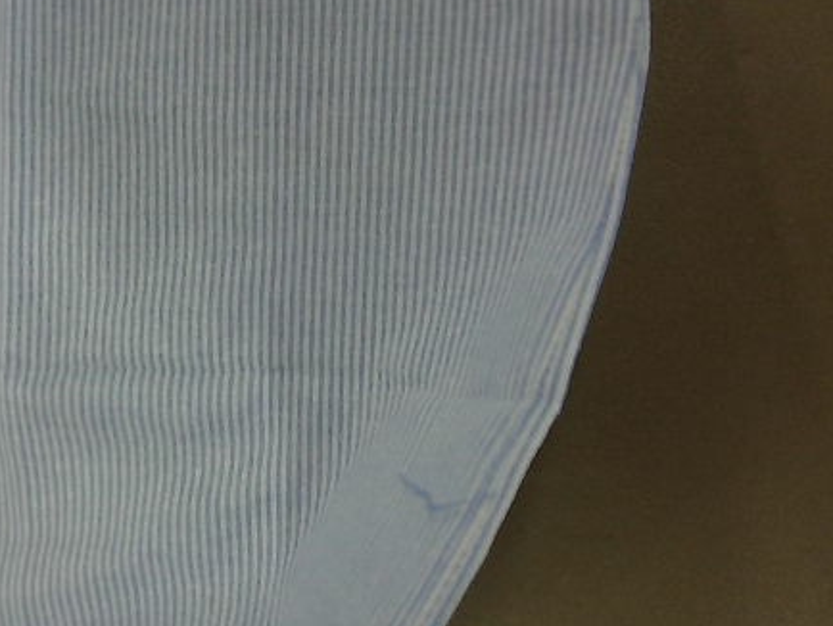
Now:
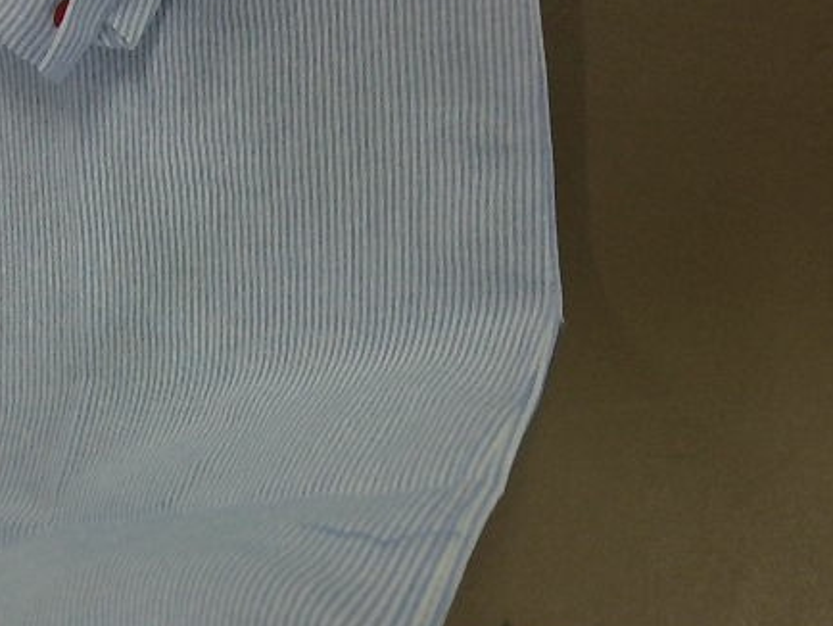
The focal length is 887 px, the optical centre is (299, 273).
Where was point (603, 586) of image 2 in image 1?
out of view
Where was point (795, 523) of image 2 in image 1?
[730, 614]
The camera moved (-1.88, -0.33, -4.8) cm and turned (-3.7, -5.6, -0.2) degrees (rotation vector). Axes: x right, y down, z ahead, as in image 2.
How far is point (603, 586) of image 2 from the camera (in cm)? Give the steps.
Same point in image 1: out of view, so can't triangulate
Estimated depth ≈ 26.8 cm
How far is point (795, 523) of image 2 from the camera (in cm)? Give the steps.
Same point in image 1: (730, 614)
Lens distortion: small
Without the rotation = (730, 614) rotated by (3.7, 5.6, 0.2) degrees = (830, 568)
Parallax in y = 568 - 523 = 45 px
Pixels from centre = 568 - 273 = 295 px
Depth = (focal length · move down - pixels from centre · move ahead) / parallax = (887 · (-0.33) - 295 · (-4.8)) / 45 = (-292.71 - (-1416)) / 45 = 1123.29 / 45 = 25.0 cm
